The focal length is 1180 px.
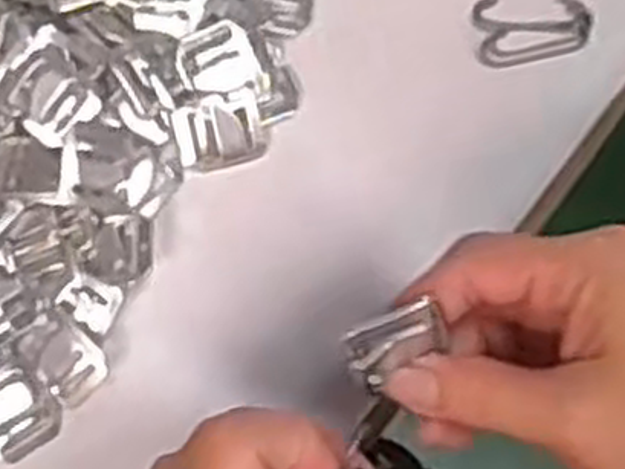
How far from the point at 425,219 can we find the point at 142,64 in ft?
0.42

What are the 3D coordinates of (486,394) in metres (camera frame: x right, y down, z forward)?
(0.048, 0.045, 0.336)

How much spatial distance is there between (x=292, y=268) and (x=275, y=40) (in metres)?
0.10

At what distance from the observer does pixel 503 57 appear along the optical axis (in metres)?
0.51

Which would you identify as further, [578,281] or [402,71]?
[402,71]

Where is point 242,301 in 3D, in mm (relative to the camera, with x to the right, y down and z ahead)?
(-28, 27, 471)

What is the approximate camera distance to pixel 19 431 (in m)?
0.44

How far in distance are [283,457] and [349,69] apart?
0.22 metres

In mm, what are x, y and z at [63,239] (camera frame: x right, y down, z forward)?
(-96, 2, 450)

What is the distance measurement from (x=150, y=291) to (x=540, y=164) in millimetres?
166

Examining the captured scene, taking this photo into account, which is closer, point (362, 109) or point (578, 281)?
point (578, 281)

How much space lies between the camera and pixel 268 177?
0.48 meters

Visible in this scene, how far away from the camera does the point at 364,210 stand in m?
0.48

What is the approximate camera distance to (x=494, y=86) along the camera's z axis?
0.50 meters

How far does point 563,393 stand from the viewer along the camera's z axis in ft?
1.07

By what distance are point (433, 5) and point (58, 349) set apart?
0.703 ft

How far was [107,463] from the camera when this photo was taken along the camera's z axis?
1.477ft

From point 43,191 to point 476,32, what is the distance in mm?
193

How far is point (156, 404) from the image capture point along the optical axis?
458 millimetres

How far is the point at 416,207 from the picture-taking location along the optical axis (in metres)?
0.48
